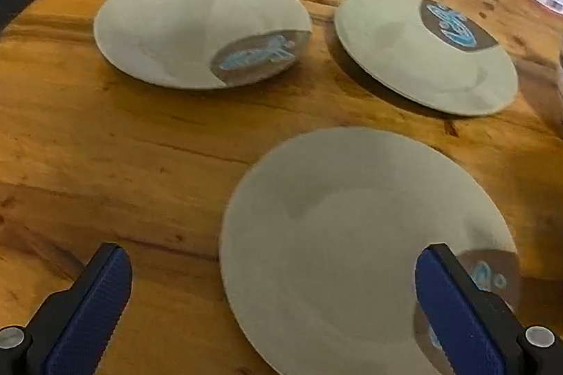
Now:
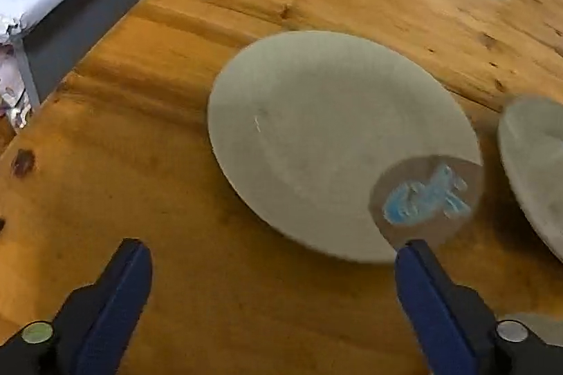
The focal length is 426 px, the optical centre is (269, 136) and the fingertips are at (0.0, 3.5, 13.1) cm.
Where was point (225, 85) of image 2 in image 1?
[108, 8]
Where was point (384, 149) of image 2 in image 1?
[227, 31]
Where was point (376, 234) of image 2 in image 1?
[211, 76]
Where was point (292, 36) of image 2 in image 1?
out of view
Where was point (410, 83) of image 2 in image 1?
out of view
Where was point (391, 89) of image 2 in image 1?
out of view
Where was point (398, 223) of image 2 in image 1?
[229, 69]
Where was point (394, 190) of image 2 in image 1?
[233, 54]
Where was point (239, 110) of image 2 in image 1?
[117, 20]
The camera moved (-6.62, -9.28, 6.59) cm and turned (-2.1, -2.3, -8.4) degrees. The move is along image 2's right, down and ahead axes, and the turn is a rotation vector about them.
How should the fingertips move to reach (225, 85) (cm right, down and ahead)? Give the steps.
In image 1: (108, 8)
Lens distortion: too large to triangulate
Estimated depth: about 21.7 cm
Right of the camera = (x - centre x) * depth / focal length = (225 - 269) * 21.7 / 426 = -2.2 cm
Down from the camera = (y - centre y) * depth / focal length = (85 - 136) * 21.7 / 426 = -2.6 cm
Offset = (right, down, depth) - fingertips = (-2.2, -2.6, 21.7) - (0.0, 3.5, 13.1) = (-2.2, -6.1, 8.6) cm
Between the fingers? no
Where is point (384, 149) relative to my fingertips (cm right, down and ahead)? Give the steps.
In image 1: (227, 31)
Lens distortion: small
With the camera's turn undone = (227, 31) rotated by (2.1, 2.3, 8.4) degrees = (261, 11)
Parallax in y = 11 - 149 = -138 px
Pixels from centre = 11 - 136 = -125 px
Depth = (focal length * move down - pixels from centre * move ahead) / parallax = (426 * (-9.28) - (-125) * 6.59) / (-138) = (-3953.28 - (-823.75)) / (-138) = -3129.53 / (-138) = 22.7 cm
Right of the camera: about 6.3 cm
Down from the camera: about 0.7 cm
Offset = (right, down, depth) - fingertips = (6.3, 0.7, 22.7) - (0.0, 3.5, 13.1) = (6.3, -2.8, 9.6) cm
Between the fingers? no
